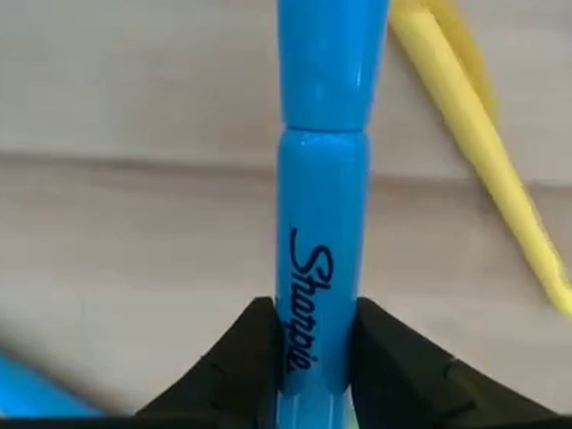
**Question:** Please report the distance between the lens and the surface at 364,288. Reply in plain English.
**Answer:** The surface at 364,288 is at a depth of 17.8 cm.

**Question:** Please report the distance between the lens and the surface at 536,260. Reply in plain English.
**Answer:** The surface at 536,260 is at a depth of 17.0 cm.

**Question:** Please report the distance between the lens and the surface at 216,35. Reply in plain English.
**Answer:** The surface at 216,35 is at a depth of 14.3 cm.

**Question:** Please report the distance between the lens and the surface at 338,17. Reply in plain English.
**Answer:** The surface at 338,17 is at a depth of 7.6 cm.

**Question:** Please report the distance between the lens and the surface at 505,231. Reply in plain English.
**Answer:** The surface at 505,231 is at a depth of 17.3 cm.

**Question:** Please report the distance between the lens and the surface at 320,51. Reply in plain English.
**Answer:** The surface at 320,51 is at a depth of 7.8 cm.

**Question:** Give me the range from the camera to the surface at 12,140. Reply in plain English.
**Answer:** Seen from the camera, the surface at 12,140 lies at a depth of 14.8 cm.

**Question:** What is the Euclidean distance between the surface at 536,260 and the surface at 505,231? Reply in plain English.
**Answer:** The distance separating the surface at 536,260 and the surface at 505,231 is roughly 1.4 cm.

